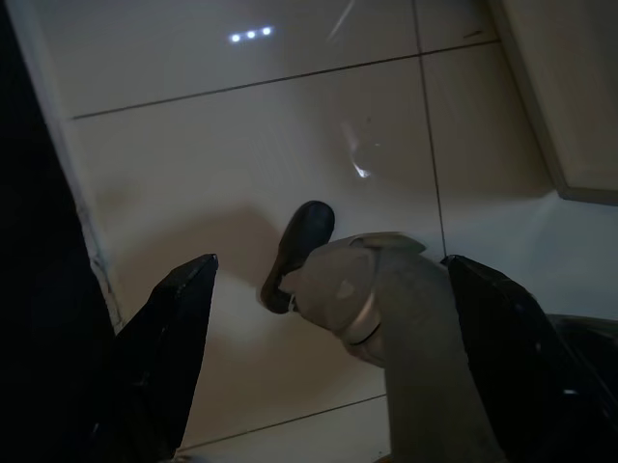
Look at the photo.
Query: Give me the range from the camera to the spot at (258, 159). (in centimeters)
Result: Roughly 61.7 cm.
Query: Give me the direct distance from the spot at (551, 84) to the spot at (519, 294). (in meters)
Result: Roughly 0.607 m.
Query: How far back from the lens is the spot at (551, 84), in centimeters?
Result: Roughly 56.1 cm.
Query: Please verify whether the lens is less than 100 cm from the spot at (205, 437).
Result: Yes.
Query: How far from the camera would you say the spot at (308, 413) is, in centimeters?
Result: Roughly 70.4 cm.
